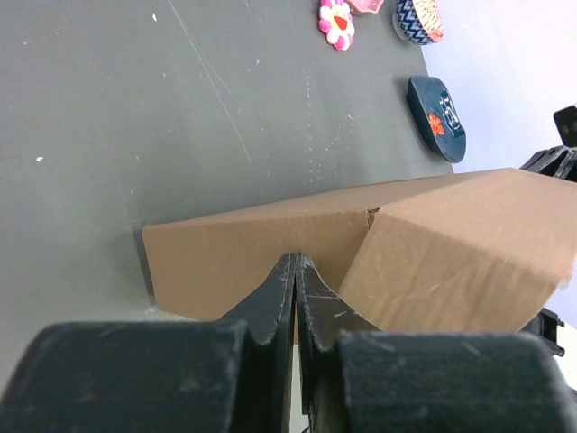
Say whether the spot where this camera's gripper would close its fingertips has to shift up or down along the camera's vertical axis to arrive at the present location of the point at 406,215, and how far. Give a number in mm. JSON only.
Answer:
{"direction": "up", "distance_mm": 20}

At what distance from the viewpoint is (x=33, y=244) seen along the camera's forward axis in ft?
0.706

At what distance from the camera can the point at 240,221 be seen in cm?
17.2

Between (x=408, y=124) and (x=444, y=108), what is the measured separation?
0.118m

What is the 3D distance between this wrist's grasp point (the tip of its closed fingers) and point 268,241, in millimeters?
20

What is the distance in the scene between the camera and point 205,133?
0.316 meters

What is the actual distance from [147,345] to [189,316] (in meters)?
0.208

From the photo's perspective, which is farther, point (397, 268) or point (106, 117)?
point (106, 117)

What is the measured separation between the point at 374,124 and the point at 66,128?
409mm

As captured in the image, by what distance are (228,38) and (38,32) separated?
0.169 meters

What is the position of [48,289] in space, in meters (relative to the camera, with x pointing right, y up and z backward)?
(-0.152, -0.045, -0.217)

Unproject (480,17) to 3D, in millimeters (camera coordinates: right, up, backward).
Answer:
(364, 386, -674)

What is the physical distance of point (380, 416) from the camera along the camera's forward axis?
0.029 m

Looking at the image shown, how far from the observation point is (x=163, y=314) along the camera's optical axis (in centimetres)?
26.5

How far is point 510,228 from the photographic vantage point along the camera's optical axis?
0.439ft

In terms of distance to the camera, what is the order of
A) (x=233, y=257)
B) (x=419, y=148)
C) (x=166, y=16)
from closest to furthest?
(x=233, y=257) → (x=166, y=16) → (x=419, y=148)

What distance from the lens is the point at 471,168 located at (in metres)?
0.735

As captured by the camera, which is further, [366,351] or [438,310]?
[438,310]

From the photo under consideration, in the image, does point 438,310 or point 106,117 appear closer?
point 438,310

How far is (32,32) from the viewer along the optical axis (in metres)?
0.234

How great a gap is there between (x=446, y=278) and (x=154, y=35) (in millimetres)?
302

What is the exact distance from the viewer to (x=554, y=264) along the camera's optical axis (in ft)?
0.350

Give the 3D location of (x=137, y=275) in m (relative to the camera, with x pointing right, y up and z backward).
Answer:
(-0.114, -0.043, -0.256)

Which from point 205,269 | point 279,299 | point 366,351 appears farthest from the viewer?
point 205,269

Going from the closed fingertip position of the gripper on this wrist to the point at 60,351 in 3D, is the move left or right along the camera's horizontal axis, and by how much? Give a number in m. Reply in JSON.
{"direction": "left", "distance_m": 0.023}

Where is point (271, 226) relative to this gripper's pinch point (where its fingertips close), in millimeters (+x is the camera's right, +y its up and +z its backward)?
(-11, 15, -10)

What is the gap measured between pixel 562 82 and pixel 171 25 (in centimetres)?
65.6
